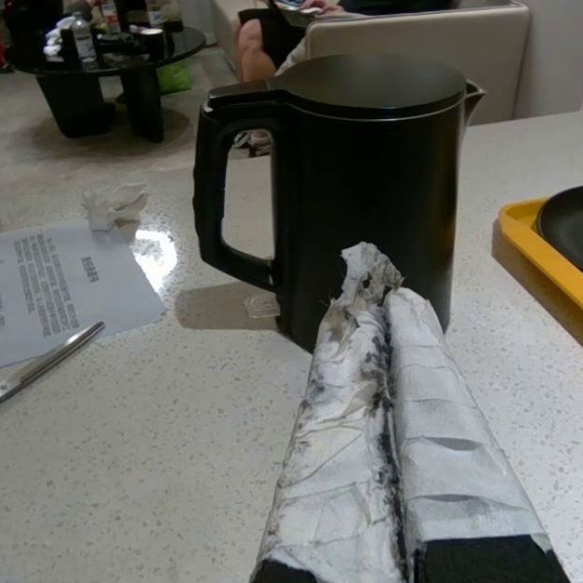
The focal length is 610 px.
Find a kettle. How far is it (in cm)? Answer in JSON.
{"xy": [358, 177], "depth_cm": 36.6}
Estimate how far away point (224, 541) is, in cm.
34.1
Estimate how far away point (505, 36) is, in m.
2.088
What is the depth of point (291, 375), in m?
0.444
